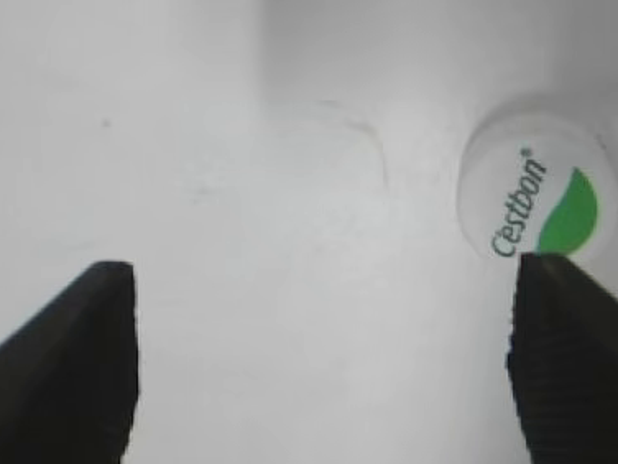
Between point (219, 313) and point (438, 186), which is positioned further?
point (219, 313)

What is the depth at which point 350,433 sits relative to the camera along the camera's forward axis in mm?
200

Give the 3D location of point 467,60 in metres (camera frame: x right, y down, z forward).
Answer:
(0.030, -0.033, 0.150)

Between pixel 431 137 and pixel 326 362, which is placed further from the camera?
pixel 326 362

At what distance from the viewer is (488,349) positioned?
0.179 meters

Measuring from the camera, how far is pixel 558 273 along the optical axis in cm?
10.9

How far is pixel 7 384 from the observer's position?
0.087 m

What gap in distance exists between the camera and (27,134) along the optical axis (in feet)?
0.605

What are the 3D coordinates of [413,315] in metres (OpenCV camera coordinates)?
(0.023, 0.018, 0.180)

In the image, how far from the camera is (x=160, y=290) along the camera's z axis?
19.5 centimetres

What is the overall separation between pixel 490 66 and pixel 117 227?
9.4 centimetres

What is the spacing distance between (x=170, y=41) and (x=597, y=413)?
11.2 cm

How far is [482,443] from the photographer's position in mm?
191

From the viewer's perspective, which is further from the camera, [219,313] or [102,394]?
[219,313]

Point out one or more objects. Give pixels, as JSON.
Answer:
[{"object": "cap", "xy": [538, 193]}]

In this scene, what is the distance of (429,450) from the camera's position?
19.6cm

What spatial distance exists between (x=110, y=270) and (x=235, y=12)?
2.62 inches
